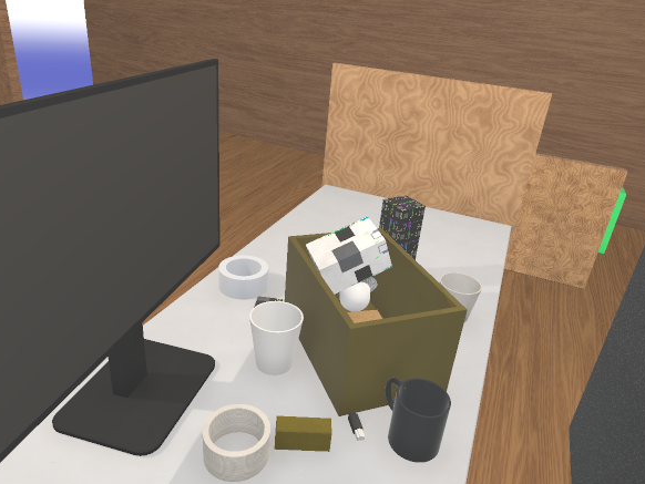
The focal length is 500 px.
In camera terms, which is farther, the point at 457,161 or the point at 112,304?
the point at 457,161

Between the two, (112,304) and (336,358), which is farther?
(336,358)

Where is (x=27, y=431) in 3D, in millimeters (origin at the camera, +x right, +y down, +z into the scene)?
(-327, 210, 558)

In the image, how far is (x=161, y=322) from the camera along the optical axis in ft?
3.167

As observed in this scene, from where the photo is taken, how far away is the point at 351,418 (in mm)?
773

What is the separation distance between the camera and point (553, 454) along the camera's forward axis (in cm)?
164.2

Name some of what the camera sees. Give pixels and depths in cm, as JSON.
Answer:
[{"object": "box", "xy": [350, 255], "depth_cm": 86.8}, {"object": "block", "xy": [303, 433], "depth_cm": 71.0}, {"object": "mug", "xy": [412, 428], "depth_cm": 70.0}, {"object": "monitor", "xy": [88, 258], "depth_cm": 60.3}]

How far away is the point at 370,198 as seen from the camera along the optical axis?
1.640 meters

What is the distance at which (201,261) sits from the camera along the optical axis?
92.2cm

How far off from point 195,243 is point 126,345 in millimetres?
215

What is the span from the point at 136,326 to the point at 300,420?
0.278 metres

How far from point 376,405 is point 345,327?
0.169 m

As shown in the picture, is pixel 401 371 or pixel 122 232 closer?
pixel 122 232

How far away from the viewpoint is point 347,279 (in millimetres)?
898

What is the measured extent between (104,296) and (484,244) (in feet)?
3.457

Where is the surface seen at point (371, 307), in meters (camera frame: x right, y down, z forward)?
(0.105, 0.139, 1.068)

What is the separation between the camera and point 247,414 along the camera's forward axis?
0.730m

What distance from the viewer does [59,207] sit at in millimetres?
540
